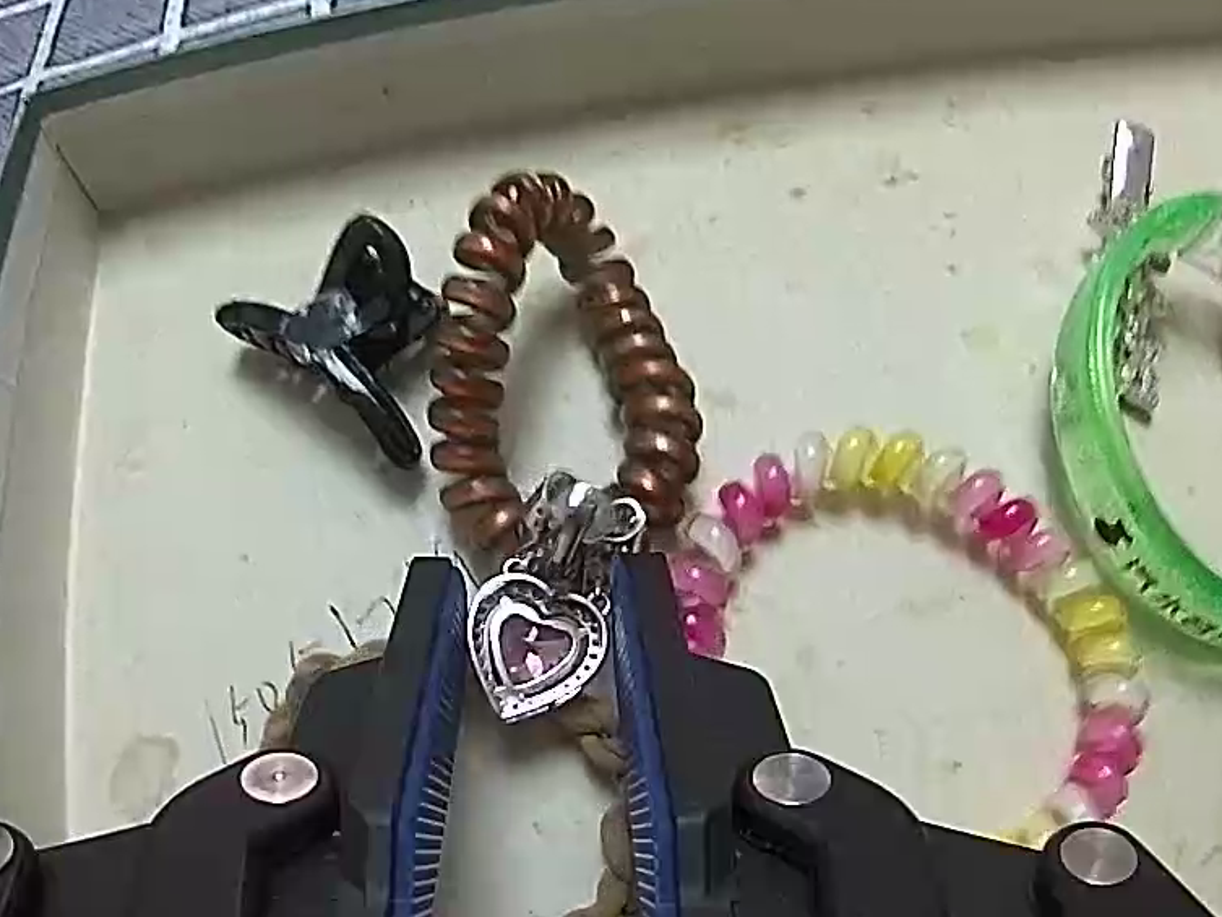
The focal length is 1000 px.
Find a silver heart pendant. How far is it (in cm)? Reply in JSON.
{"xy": [536, 643], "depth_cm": 12.5}
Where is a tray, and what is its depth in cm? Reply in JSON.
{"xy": [843, 161], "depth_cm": 18.2}
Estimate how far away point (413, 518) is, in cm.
14.8
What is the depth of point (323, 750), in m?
0.08
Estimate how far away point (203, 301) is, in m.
0.18
